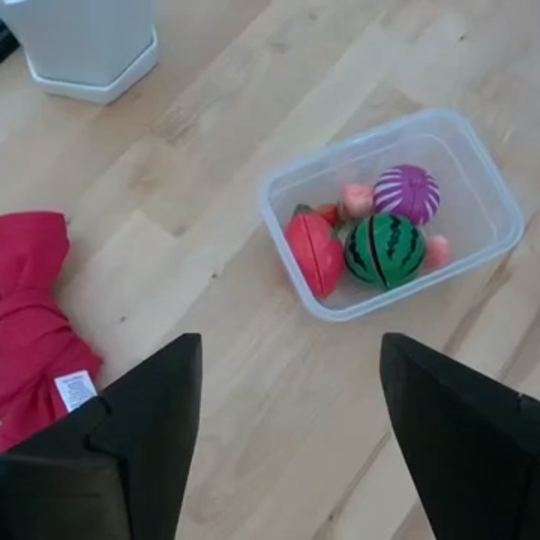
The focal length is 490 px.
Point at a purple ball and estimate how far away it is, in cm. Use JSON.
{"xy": [408, 194], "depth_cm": 39.4}
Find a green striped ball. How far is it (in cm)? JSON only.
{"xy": [384, 249], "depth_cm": 36.3}
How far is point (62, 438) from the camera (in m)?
0.061
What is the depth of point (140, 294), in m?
0.412
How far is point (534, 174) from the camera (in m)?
0.449
